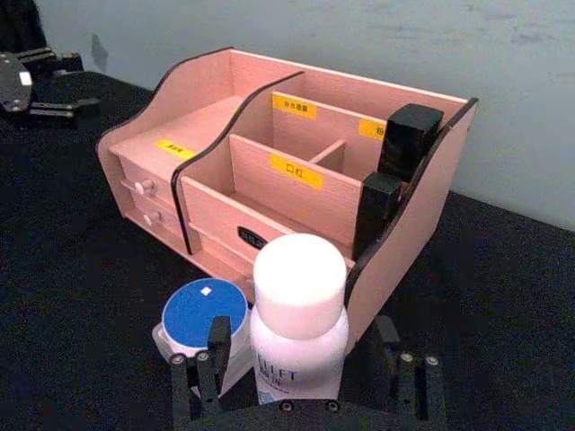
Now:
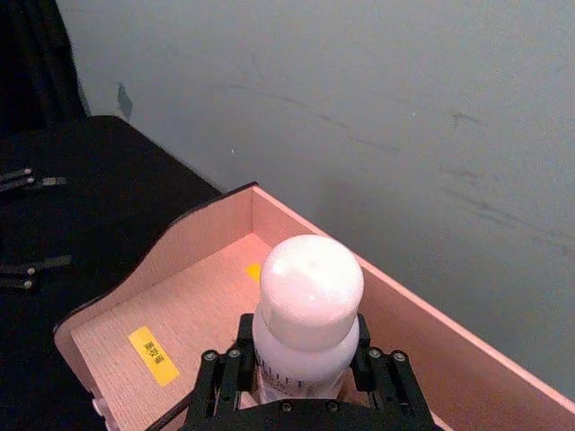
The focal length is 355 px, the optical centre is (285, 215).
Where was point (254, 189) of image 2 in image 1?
[231, 50]
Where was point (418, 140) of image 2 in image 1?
out of view
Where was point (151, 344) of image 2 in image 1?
[171, 145]
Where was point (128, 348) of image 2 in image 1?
[155, 149]
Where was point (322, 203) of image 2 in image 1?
hidden
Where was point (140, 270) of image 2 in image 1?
[154, 104]
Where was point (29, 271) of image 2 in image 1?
[68, 107]
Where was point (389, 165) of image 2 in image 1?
[331, 22]
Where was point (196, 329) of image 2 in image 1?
[203, 137]
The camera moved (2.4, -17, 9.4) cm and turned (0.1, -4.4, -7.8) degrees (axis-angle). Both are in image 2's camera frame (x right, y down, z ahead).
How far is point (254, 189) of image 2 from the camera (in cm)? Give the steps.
Match in image 1: (231, 50)
Lens distortion: small
With the camera's turn undone = (231, 50) rotated by (-0.1, 4.4, 7.8) degrees = (281, 48)
Disparity in y = 48 - 189 = -141 px
Pixels from centre = 48 - 215 = -167 px
Depth = (focal length * move down - pixels from centre * move ahead) / disparity = (355 * (-17) - (-167) * 9.4) / (-141) = (-6035 - (-1569.8)) / (-141) = -4465.2 / (-141) = 31.7 cm
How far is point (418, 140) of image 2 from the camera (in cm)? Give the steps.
Match in image 1: out of view, so can't triangulate
Depth ≈ 28.2 cm
